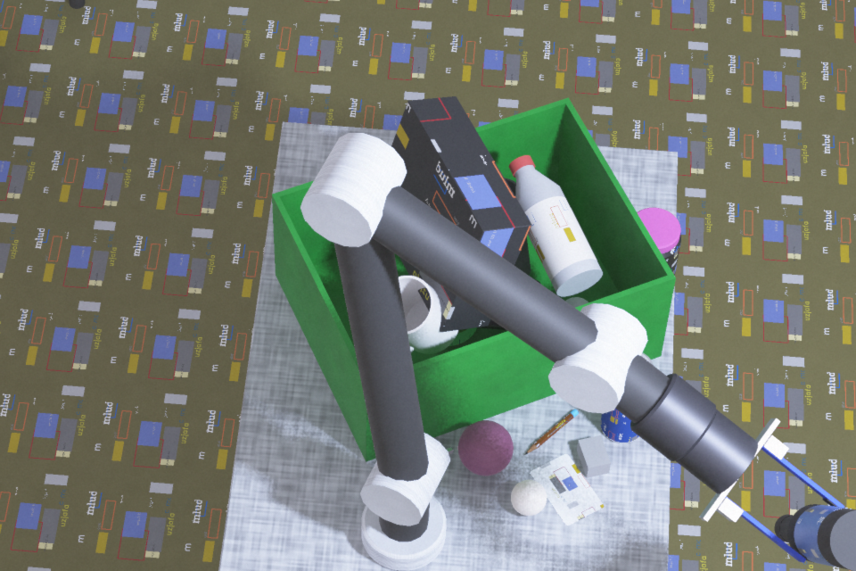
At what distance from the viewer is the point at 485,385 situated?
2938 millimetres

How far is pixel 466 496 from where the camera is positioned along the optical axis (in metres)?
2.940

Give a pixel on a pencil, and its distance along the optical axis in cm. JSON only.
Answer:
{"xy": [553, 430], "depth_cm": 298.7}

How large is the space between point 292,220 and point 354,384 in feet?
0.843

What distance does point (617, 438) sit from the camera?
2977 millimetres

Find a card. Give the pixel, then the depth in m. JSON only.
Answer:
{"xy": [567, 490], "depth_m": 2.948}

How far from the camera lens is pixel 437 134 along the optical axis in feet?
9.453

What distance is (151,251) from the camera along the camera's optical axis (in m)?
4.001

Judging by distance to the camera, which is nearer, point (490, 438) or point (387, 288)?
point (387, 288)

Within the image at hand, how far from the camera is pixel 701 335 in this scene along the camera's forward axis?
393.3 cm

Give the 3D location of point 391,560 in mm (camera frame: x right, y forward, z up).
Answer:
(-42, 2860, -321)

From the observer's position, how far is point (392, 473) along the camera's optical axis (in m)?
2.741

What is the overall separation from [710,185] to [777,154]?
137mm

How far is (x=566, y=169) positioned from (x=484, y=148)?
0.946 ft

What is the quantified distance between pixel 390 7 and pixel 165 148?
0.497m

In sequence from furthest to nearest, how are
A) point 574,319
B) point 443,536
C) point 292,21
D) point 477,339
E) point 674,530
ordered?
point 292,21
point 674,530
point 477,339
point 443,536
point 574,319

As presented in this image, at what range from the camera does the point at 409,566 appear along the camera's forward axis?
9.409 feet

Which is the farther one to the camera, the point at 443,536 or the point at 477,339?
the point at 477,339

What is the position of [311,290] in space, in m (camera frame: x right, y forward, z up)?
(-0.140, 2.941, -0.006)
